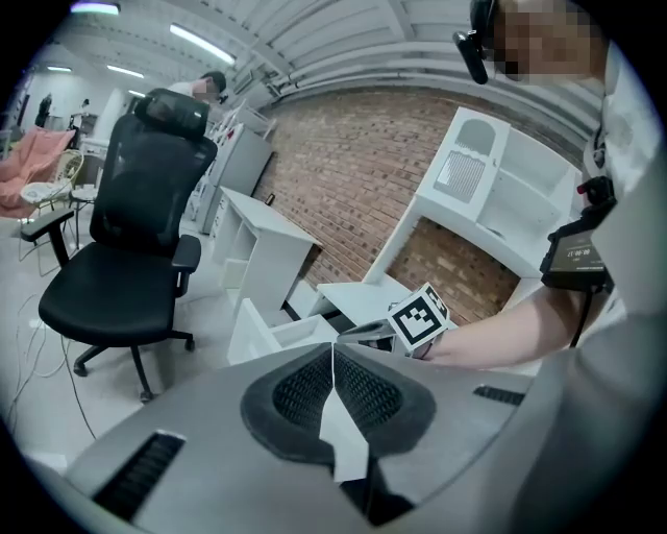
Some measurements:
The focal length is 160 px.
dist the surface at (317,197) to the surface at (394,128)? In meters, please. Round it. 0.92 m
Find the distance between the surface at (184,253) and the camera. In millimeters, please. 396 mm
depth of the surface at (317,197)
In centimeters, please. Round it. 142 cm
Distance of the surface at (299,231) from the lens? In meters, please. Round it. 1.32 m
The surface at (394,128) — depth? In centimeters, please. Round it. 103 cm
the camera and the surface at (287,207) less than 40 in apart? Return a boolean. False
